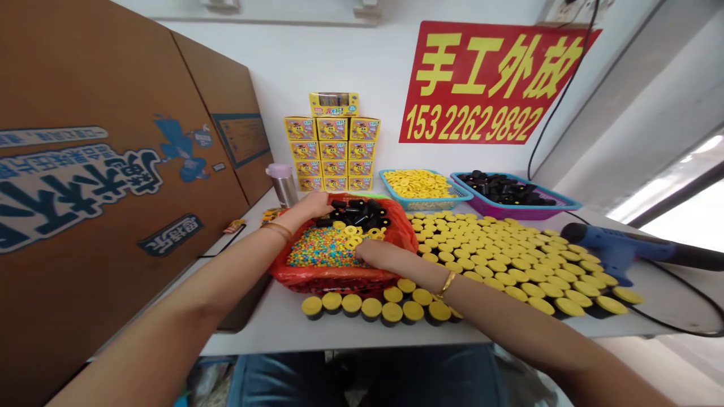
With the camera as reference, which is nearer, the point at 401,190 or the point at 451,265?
the point at 451,265

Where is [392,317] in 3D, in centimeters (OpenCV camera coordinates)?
(5.5, 22.9, 27.3)

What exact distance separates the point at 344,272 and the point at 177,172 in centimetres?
41.9

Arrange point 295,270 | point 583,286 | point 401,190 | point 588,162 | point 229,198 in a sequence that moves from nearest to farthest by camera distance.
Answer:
point 295,270 < point 583,286 < point 229,198 < point 401,190 < point 588,162

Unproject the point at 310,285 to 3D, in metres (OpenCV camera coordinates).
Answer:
(-0.085, 0.200, 0.332)

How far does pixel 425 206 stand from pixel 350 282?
1.384ft

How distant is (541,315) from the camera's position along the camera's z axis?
0.203 m

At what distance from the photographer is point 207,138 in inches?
16.62

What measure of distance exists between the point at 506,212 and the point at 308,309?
0.625 metres

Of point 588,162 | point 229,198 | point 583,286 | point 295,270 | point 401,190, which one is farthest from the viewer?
point 588,162

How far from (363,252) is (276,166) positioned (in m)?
0.421

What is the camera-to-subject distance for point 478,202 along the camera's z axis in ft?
1.943

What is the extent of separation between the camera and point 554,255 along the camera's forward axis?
15.74 inches

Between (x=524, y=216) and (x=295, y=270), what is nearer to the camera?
(x=295, y=270)

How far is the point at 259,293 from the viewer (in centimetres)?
33.4

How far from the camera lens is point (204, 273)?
0.203 m

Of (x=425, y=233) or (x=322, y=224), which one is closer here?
(x=425, y=233)

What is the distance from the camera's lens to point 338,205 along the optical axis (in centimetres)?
56.9

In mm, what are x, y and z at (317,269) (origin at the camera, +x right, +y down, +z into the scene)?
(-65, 143, 298)

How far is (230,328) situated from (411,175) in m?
0.729

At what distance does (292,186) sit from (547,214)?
824 millimetres

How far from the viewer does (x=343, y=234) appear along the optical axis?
0.459m

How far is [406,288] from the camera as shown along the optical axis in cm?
31.6
